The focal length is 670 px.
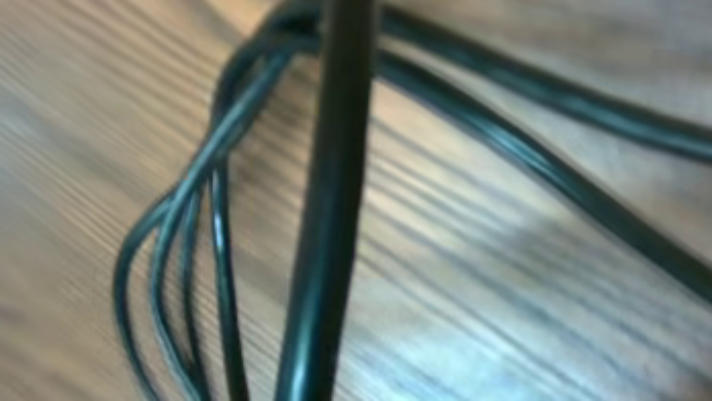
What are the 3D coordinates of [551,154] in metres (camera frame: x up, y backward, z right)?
(0.011, -0.158, 0.045)

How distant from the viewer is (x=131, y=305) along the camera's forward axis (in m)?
0.238

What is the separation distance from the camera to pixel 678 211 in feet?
0.486

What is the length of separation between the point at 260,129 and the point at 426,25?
5.9 centimetres

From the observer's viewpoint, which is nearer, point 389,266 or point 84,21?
point 389,266

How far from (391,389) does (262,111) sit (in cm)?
8.9

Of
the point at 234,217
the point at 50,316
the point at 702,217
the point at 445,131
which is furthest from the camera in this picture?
the point at 50,316

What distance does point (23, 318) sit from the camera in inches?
10.75

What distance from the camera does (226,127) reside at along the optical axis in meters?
0.186

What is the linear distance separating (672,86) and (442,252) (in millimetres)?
66

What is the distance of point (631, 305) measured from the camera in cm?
15.7

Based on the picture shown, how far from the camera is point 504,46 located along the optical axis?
158 mm

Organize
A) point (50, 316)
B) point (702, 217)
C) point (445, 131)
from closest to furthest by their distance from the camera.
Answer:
point (702, 217) < point (445, 131) < point (50, 316)

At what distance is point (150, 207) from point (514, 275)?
0.403 feet

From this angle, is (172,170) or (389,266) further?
(172,170)

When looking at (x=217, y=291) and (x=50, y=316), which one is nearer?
(x=217, y=291)

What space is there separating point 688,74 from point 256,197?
118mm

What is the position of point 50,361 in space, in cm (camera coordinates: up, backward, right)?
(-6.8, -27.1, -12.9)

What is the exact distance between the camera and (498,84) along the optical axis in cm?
16.0

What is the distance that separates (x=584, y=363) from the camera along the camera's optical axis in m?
0.164

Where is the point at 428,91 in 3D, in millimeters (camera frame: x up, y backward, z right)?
(27, -166, 18)

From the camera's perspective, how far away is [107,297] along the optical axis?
0.244 meters

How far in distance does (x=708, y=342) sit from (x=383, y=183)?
3.33 inches
